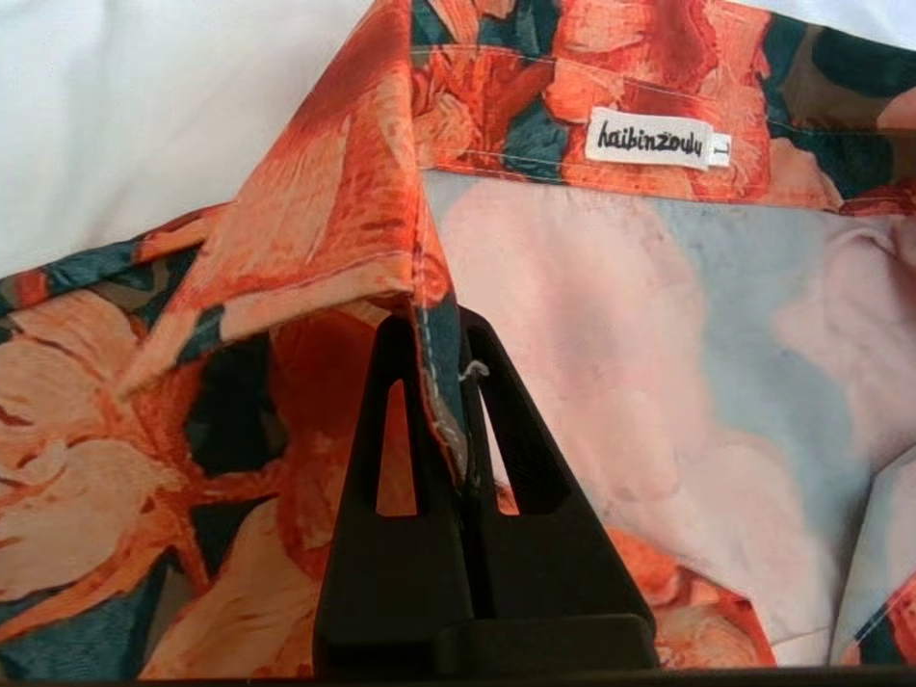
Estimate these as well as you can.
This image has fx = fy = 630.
Input: In this image, is the small white label narrower than 3.4 centimetres?
A: Yes
B: No
Output: A
